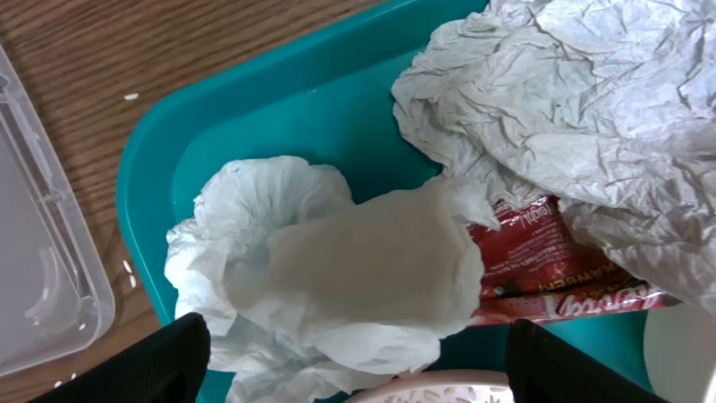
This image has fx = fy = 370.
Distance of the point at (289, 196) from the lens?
0.134 m
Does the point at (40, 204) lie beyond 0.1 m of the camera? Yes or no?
Yes
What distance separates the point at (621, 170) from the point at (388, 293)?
0.075 m
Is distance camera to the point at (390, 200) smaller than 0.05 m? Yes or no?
No
